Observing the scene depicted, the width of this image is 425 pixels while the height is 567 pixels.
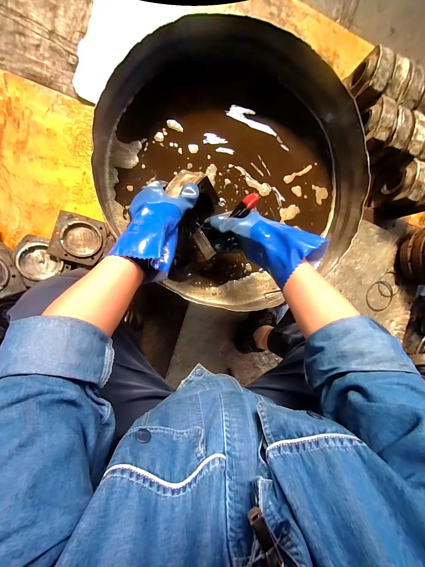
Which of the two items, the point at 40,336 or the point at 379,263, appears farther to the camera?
the point at 379,263

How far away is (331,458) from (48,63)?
1263 millimetres

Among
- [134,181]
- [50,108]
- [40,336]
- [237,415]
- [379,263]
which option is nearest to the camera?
[40,336]

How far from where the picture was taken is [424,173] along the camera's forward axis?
32.82 inches

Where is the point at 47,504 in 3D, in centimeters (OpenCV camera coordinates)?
(-10.9, 14.6, 14.7)

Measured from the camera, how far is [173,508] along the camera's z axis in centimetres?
18.4

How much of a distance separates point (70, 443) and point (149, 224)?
0.882ft

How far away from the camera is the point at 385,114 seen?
79.9 cm

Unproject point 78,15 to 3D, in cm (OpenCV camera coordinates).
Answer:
(-46.2, -92.3, 76.7)

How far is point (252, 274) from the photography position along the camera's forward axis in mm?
571

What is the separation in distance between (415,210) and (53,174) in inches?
54.51

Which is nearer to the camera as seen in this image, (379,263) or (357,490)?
(357,490)

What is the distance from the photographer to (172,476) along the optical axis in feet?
0.685

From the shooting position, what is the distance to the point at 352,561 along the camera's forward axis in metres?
0.150

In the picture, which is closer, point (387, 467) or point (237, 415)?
point (387, 467)

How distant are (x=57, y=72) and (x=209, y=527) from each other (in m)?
1.214

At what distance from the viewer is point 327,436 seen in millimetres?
216

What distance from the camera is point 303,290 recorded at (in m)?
0.331

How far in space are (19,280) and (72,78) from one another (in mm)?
714

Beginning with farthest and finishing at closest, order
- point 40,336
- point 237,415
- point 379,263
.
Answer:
point 379,263
point 237,415
point 40,336

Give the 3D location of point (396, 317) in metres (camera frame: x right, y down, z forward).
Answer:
(0.841, 0.155, 1.019)

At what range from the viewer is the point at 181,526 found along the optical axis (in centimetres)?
17.2

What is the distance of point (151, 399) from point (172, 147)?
0.538 m
